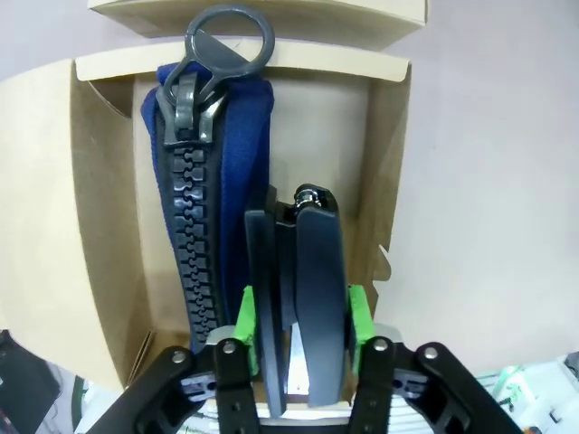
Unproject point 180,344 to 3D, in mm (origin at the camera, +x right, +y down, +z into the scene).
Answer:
(-103, 115, 282)

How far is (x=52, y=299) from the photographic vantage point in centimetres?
19.4

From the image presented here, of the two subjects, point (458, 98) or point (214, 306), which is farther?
point (458, 98)

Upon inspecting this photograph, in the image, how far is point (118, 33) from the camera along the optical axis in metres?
0.20

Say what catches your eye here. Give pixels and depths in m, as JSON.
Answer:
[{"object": "navy pencil case", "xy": [244, 136], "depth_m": 0.144}, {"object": "long cardboard box", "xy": [386, 164], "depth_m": 0.186}, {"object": "black stapler", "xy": [308, 253], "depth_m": 0.113}]

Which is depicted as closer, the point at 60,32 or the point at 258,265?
the point at 258,265

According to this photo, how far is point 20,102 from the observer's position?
0.14 metres

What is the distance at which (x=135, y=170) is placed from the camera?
244 millimetres

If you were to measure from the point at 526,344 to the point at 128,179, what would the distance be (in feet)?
1.55

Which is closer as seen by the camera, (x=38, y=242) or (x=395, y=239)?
(x=38, y=242)

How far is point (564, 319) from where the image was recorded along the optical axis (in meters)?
0.31

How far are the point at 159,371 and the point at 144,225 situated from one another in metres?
0.19

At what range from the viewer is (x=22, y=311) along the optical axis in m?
0.21

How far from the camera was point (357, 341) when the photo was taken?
10.8 centimetres

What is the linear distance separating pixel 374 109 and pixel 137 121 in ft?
0.59

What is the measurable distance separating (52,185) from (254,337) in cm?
15.3

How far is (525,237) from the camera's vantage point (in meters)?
0.27

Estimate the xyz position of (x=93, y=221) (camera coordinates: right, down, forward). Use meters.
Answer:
(-0.129, -0.001, 0.188)
